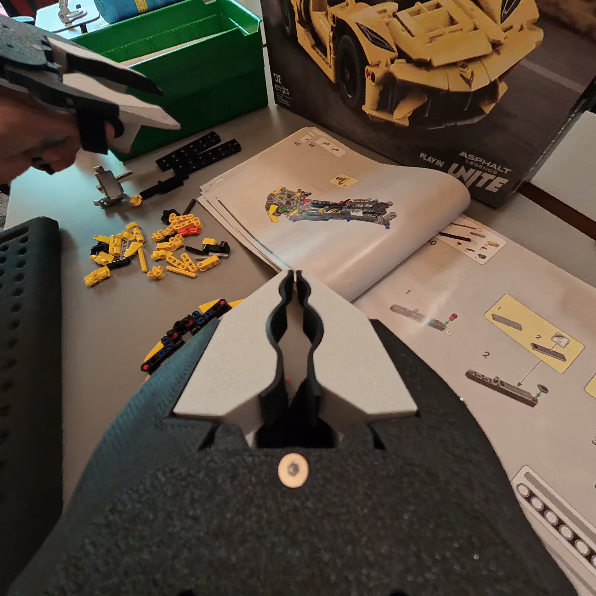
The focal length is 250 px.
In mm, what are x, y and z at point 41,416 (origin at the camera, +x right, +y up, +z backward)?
(-210, -97, -205)

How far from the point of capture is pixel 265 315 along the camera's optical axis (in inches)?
3.85

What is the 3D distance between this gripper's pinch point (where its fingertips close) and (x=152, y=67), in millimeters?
383

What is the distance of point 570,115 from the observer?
0.191 meters

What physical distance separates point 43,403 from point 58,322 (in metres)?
0.088

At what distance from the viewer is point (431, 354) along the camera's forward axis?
0.201m

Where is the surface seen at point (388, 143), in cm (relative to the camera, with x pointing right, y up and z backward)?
(11.2, 19.1, -31.0)

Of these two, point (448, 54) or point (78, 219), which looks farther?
point (78, 219)

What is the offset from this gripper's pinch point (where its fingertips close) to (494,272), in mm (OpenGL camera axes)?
(180, 8, -75)

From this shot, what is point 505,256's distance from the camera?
0.233 metres

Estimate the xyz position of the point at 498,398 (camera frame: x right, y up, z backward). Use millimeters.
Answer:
(145, -73, -181)

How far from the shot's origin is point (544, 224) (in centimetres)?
24.8

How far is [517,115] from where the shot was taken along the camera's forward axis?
206 mm

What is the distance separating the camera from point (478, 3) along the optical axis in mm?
185

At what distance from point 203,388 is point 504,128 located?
306 millimetres

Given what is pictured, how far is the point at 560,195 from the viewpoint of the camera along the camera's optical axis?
0.861ft

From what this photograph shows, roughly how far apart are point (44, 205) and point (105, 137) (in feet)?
0.673

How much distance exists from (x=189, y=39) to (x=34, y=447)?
648mm

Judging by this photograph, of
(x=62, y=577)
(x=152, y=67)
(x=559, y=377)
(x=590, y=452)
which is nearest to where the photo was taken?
(x=62, y=577)

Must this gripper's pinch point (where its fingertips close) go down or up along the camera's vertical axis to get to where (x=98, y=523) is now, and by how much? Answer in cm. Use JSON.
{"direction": "down", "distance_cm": 5.4}

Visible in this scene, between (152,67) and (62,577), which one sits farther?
(152,67)

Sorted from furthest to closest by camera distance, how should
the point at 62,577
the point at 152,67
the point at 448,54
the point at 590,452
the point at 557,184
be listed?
1. the point at 152,67
2. the point at 557,184
3. the point at 448,54
4. the point at 590,452
5. the point at 62,577

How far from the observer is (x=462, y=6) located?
191 millimetres

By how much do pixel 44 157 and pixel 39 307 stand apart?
6.27 inches

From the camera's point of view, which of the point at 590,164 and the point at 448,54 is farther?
the point at 590,164

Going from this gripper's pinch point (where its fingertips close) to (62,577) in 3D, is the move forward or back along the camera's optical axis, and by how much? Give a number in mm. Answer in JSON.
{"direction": "back", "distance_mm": 114}

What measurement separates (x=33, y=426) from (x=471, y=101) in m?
0.458
